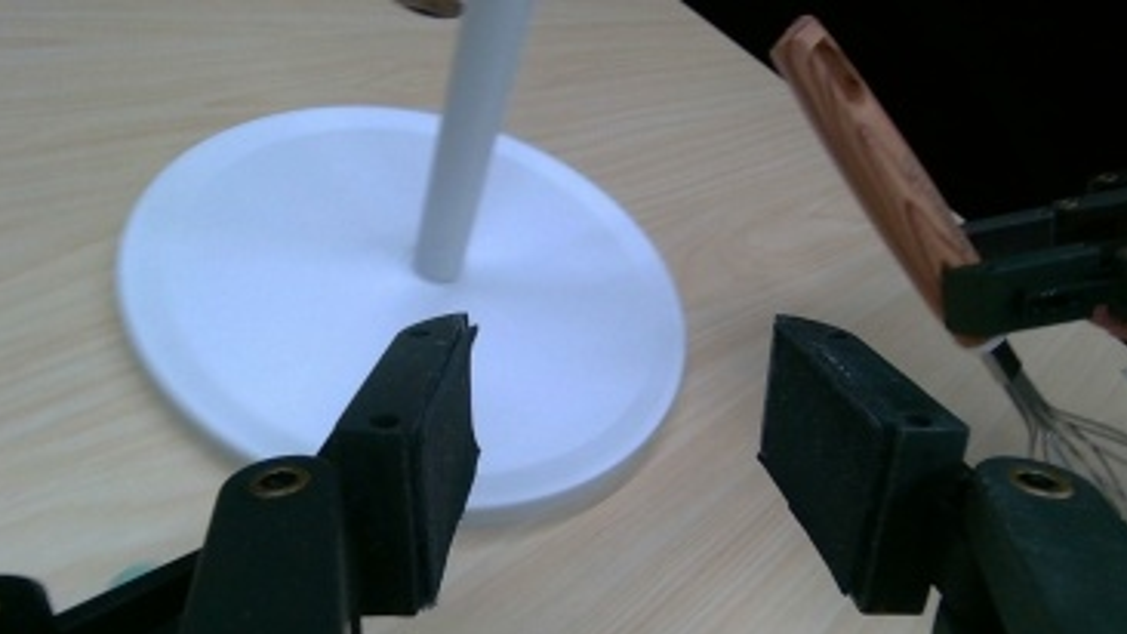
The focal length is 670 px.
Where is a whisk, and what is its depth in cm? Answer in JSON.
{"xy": [1076, 441], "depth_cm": 34.6}
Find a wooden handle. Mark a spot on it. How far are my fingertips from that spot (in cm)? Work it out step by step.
Where the fingertips would meet: pixel (638, 381), depth ≈ 11.2 cm
Wooden handle: pixel (912, 216), depth ≈ 20.0 cm
Ahead = object depth − fingertip depth = 20.0 − 11.2 = 8.8 cm
Right of the fingertips ≈ 9.1 cm
Down from the fingertips ≈ -4.8 cm
Distance = √(ahead² + right² + down²) = √(8.8² + 9.1² + (-4.8)²) = 13.5 cm
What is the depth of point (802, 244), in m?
0.380
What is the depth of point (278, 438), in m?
0.194
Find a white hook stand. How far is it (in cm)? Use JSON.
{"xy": [303, 244], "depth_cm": 24.4}
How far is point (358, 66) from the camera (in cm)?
35.0
